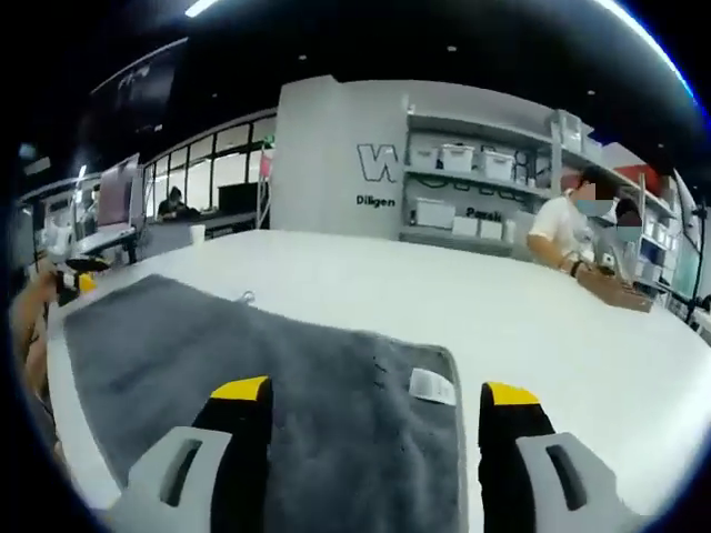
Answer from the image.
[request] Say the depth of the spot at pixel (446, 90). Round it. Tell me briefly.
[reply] I'd say 2.0 m.
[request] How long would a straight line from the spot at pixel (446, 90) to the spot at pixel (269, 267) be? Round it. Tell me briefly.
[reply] Estimated: 2.9 m.
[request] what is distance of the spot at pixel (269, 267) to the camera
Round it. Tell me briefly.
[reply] 0.6 m.
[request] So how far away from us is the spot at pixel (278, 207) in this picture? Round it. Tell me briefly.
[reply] Approximately 2.8 m.
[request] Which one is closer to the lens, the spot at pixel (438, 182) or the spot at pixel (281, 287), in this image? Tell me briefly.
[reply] The spot at pixel (281, 287) is in front.
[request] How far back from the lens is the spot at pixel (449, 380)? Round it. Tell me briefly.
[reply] The depth is 0.2 m.
